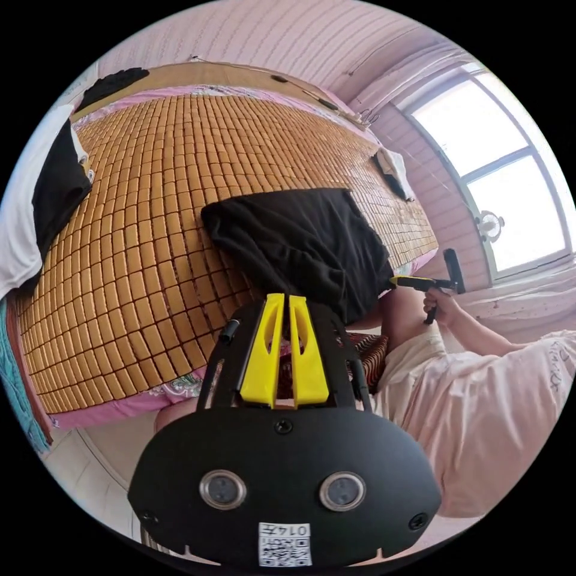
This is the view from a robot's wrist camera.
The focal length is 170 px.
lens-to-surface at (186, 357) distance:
7.8 in
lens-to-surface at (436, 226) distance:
47.5 in
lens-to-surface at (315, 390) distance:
2.5 in
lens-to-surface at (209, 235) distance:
9.5 in
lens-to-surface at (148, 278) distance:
7.5 in
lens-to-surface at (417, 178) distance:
46.1 in
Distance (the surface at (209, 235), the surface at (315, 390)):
10.3 in
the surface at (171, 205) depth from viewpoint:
8.6 in
